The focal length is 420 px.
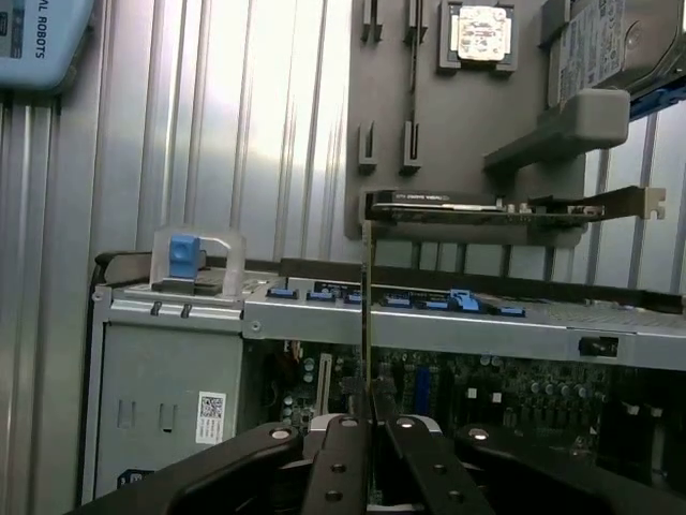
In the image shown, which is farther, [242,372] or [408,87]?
[408,87]

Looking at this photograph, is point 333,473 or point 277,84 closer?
point 333,473

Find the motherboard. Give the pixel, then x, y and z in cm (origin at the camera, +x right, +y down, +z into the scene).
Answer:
(504, 386), at (13.8, 10.5, 35.7)

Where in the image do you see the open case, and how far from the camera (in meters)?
[429,322], 0.200 meters

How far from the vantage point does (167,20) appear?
356 mm

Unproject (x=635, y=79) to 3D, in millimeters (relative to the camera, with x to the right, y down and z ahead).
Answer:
(177, -110, 252)

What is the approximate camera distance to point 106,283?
198 mm

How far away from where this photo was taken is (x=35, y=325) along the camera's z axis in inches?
13.92

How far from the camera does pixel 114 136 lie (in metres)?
0.355

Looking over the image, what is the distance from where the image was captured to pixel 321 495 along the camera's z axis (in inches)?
2.95

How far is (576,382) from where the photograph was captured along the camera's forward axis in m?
0.359

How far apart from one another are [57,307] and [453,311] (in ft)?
1.081

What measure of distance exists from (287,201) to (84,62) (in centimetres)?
20.7

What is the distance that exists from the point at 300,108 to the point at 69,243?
22.7 cm

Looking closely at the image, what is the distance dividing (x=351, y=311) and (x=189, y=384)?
0.087m

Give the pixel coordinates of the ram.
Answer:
(367,300)

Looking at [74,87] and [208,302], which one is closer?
[208,302]

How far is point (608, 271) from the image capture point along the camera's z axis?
376 millimetres

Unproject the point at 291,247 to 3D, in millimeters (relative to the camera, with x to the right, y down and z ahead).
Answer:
(-44, -13, 363)

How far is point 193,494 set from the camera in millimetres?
78
